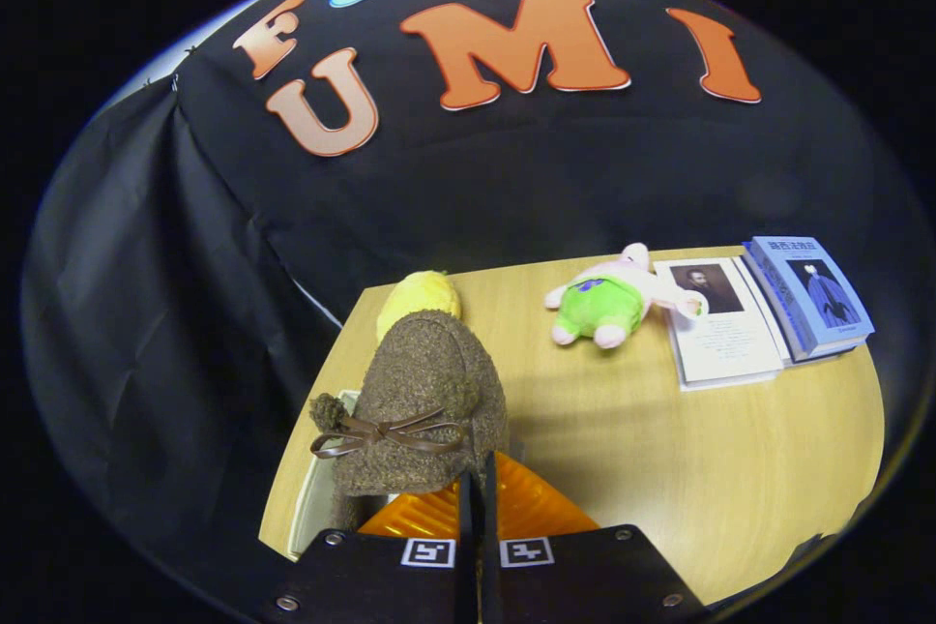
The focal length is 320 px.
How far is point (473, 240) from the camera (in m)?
0.70
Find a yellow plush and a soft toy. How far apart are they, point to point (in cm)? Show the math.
Yellow plush: pixel (421, 296), depth ≈ 50.7 cm
Soft toy: pixel (611, 307), depth ≈ 37.1 cm
Difference in the image plane ≈ 26.1 cm
Depth difference = 50.7 - 37.1 = 13.6 cm
Distance = sqrt(difference in the image plane^2 + depth difference^2) = sqrt(26.1^2 + 13.6^2) = 29.4 cm
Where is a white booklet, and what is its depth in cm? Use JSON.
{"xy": [722, 336], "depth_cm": 34.5}
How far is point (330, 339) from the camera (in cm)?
100.9
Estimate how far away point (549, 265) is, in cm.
62.7
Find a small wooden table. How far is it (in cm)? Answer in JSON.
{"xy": [722, 464], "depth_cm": 25.1}
